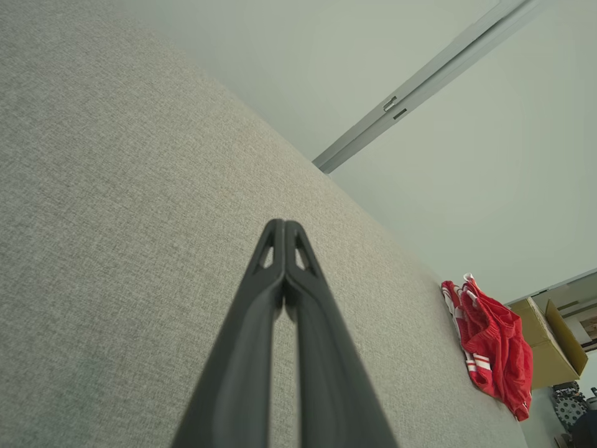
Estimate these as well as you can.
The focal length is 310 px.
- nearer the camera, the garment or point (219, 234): point (219, 234)
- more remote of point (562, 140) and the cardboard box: cardboard box
